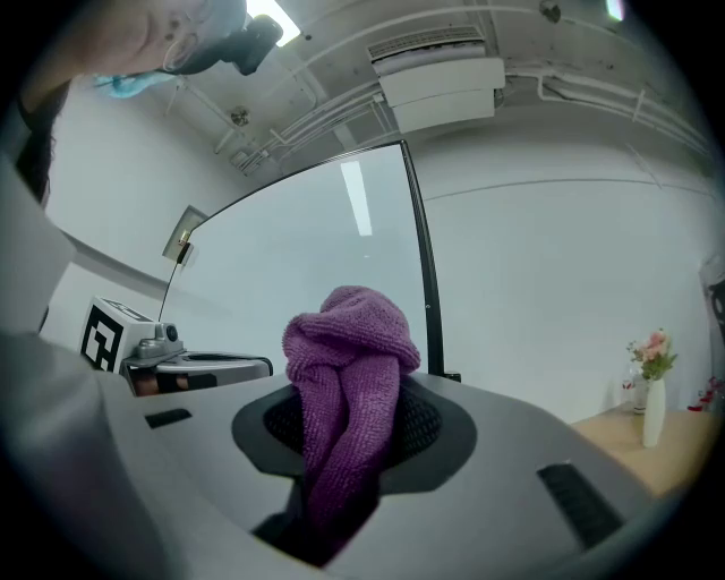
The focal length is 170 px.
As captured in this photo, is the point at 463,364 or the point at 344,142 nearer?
the point at 463,364

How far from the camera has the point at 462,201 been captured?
0.94m

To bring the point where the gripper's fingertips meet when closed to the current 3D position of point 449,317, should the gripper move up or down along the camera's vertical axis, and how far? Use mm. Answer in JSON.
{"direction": "down", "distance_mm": 112}

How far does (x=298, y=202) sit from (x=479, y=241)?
922 millimetres

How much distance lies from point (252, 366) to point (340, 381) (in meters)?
0.12

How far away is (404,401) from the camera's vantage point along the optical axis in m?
0.07

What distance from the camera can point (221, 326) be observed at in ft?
1.21

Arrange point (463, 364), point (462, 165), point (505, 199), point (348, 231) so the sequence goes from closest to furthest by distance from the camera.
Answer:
1. point (348, 231)
2. point (463, 364)
3. point (505, 199)
4. point (462, 165)

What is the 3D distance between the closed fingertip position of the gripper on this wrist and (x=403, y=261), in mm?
203

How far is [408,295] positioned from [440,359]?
100 mm

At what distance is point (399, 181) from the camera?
34.0 cm

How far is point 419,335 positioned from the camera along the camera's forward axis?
0.22 metres

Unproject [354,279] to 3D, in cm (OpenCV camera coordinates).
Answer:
(-0.6, -0.8, 29.1)

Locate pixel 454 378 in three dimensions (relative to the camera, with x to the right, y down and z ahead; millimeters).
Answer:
(117, 115, 174)

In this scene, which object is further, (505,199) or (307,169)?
(505,199)

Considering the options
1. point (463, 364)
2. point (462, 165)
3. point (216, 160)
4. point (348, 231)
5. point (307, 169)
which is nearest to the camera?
point (348, 231)

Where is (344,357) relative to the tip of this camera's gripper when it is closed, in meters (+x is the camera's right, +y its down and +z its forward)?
(0.002, -0.022, -0.039)

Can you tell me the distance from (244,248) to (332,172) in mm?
342

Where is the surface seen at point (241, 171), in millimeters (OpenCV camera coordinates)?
(-1430, -1390, 1657)

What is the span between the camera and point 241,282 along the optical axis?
1.303 ft

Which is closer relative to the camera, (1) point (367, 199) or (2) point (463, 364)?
(1) point (367, 199)

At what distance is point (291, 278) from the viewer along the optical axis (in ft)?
1.12

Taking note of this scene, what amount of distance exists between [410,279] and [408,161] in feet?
1.02

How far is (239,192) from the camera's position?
1.65 m

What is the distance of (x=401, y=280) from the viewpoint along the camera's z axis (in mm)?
259

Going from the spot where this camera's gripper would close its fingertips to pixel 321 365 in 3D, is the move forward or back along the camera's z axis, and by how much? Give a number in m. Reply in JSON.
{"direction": "back", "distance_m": 0.041}

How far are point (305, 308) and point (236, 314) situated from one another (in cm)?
21.1
